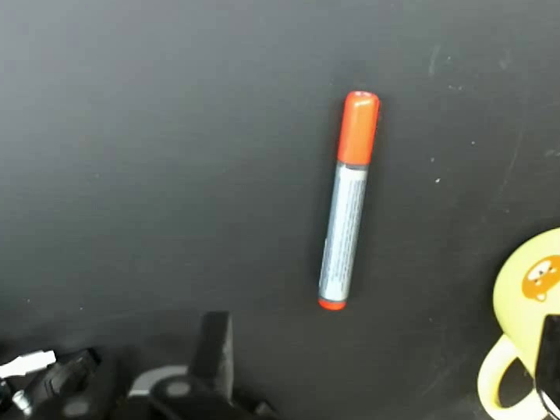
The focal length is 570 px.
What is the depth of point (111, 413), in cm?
11.3
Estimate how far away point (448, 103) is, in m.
0.317
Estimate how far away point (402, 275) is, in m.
0.365
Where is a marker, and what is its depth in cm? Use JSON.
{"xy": [347, 201], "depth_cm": 32.3}
